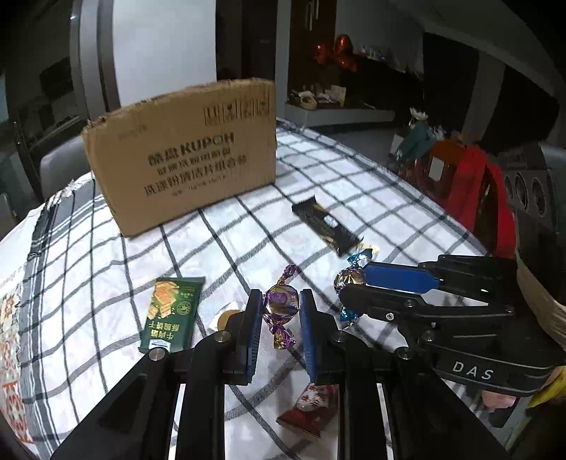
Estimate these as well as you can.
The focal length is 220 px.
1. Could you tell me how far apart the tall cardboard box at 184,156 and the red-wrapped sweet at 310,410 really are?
267 millimeters.
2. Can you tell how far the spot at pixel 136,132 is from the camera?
163 millimeters.
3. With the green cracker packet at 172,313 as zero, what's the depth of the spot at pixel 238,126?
58 millimeters.
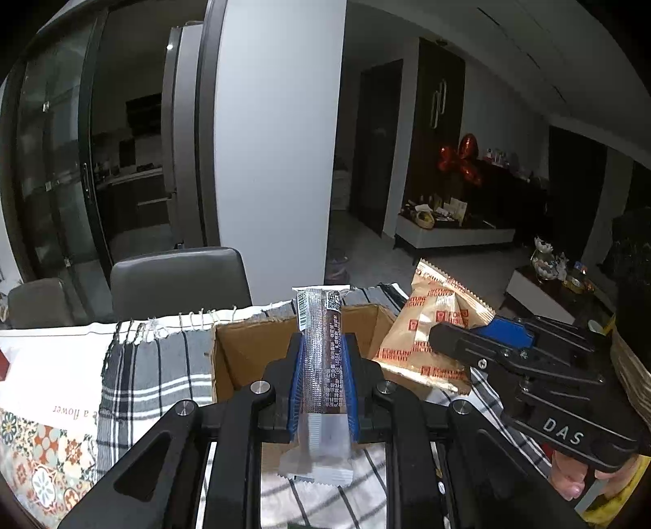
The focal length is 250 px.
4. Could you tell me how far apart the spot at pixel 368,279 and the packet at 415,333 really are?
1938 millimeters.
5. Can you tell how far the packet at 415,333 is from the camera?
139 millimeters.
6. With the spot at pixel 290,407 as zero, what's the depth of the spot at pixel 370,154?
2677 millimeters.
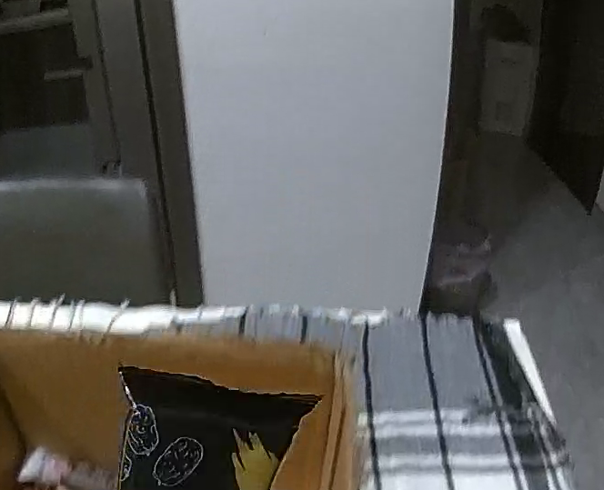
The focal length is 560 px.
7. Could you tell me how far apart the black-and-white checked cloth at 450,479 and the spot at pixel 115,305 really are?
400 millimeters.
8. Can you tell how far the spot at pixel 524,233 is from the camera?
2272 millimeters.
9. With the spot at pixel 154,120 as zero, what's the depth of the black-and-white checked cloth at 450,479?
-941 millimeters.
